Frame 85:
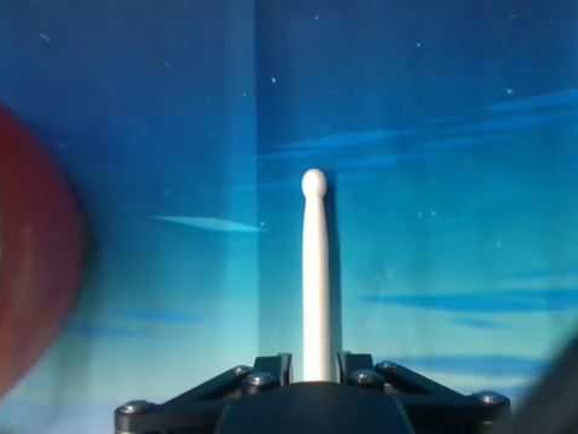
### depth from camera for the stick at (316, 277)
31.8 cm

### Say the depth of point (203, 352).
31.9 cm

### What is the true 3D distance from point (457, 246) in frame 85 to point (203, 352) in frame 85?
16.3 cm

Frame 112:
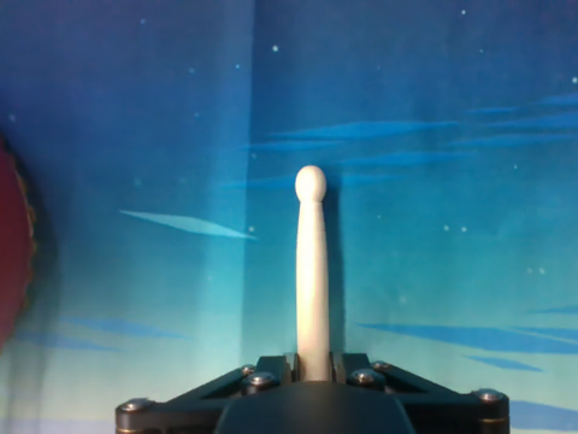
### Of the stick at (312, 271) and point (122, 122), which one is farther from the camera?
point (122, 122)

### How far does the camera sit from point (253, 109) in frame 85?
33.3 cm

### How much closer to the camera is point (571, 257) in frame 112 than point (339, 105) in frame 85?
7.4 cm

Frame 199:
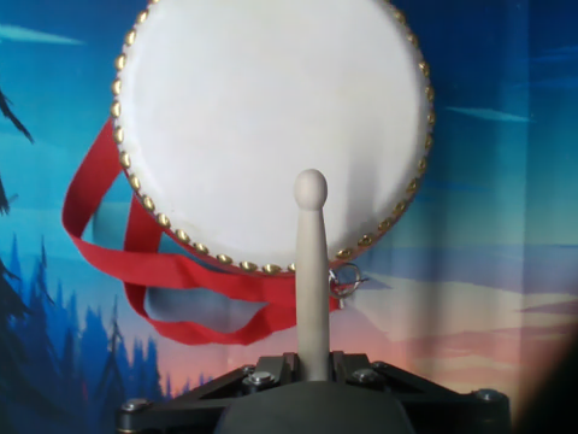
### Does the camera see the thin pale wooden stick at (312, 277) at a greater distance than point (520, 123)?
no

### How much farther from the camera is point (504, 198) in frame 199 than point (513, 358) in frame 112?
13.3 cm

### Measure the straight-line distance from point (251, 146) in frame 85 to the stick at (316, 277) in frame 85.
8.8 cm

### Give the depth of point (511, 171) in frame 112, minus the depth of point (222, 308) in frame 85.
-6.1 cm

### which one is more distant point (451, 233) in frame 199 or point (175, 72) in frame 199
point (451, 233) in frame 199

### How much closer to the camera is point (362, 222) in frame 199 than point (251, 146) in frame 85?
5.0 cm

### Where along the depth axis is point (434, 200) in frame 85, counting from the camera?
32.6 cm

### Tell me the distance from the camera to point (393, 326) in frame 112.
26.5 cm

